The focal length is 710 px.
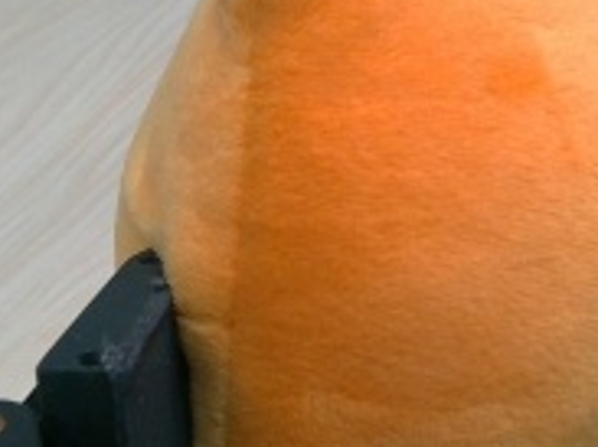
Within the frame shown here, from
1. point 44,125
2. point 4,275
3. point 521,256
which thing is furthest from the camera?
point 44,125

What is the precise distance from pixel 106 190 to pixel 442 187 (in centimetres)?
24.2

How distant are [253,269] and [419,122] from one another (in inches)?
0.96

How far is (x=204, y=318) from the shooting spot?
8.3 centimetres

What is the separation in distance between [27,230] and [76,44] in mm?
162

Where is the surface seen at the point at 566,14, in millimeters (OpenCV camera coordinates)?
(30, -23, 76)

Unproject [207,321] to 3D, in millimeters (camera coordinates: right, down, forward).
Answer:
(-10, 11, 83)

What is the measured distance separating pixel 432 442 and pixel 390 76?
4.0 cm

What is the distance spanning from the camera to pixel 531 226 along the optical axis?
0.240ft

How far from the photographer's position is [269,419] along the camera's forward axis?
81mm

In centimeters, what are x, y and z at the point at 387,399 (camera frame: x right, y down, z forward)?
(1.0, 1.9, 7.6)

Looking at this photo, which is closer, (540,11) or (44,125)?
(540,11)

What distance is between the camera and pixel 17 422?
6.8cm

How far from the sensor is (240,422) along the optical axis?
0.270 ft

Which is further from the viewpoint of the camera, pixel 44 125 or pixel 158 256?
pixel 44 125

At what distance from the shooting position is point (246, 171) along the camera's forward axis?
79mm

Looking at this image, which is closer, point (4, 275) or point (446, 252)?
point (446, 252)

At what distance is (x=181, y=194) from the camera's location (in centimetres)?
8.4

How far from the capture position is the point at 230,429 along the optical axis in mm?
83

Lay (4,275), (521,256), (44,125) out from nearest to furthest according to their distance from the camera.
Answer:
(521,256)
(4,275)
(44,125)

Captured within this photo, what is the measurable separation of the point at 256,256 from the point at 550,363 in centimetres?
3.4

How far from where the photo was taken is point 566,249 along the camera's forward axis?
7.3 cm
